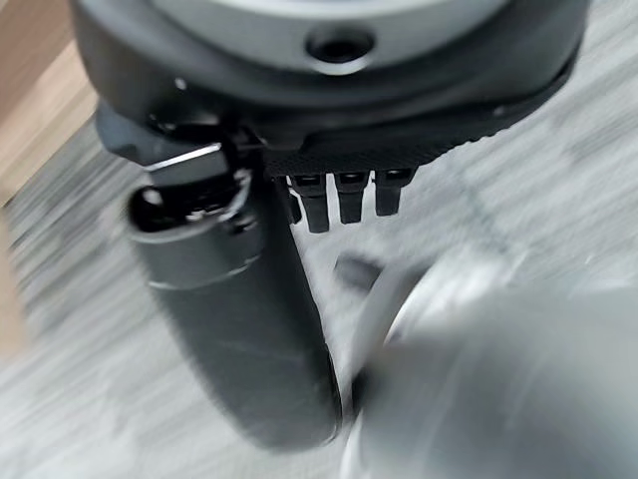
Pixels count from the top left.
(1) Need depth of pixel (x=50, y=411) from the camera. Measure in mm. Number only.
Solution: 805
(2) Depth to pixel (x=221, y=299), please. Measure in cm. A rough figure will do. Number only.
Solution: 7
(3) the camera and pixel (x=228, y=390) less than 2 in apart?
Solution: No.
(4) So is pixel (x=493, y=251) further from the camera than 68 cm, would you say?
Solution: No.
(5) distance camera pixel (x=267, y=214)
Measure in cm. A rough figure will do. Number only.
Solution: 6
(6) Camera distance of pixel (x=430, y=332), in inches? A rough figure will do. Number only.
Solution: 4
